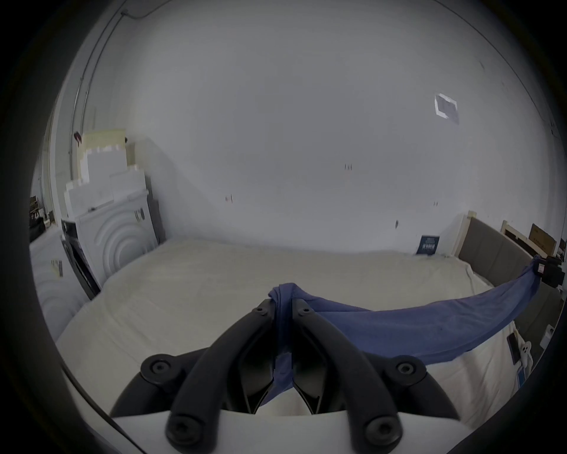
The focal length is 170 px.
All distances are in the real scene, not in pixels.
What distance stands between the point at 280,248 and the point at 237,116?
77.4 centimetres

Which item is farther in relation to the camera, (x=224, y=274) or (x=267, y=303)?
(x=224, y=274)

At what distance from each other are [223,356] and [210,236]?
1.091m

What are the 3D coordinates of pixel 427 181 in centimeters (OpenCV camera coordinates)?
(81.6, -26.5, 70.1)

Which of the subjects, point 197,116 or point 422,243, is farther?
point 422,243

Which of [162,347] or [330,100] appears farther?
[330,100]

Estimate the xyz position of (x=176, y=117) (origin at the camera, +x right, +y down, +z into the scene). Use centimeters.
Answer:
(-68.5, -70.3, 76.7)

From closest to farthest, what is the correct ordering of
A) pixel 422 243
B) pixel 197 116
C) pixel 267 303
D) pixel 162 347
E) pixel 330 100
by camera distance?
pixel 267 303
pixel 162 347
pixel 330 100
pixel 197 116
pixel 422 243

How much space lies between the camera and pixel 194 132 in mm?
800

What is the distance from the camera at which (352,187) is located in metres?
0.798

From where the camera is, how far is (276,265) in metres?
0.762

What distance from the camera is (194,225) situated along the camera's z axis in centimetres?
103.0

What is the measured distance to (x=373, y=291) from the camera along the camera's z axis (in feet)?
1.891

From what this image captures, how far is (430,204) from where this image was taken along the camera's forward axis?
744 mm

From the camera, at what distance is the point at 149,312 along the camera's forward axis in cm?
41.4

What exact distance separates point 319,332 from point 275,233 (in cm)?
89.0

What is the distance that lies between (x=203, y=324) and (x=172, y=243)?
2.198ft

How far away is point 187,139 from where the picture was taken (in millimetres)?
821

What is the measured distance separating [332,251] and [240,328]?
0.925 m

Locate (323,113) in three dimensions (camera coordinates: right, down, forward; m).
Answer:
(0.193, -0.558, 0.684)

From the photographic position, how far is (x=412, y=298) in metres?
0.508

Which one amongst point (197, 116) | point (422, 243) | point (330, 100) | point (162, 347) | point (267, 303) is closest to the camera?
point (267, 303)

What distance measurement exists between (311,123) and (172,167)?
0.902 metres
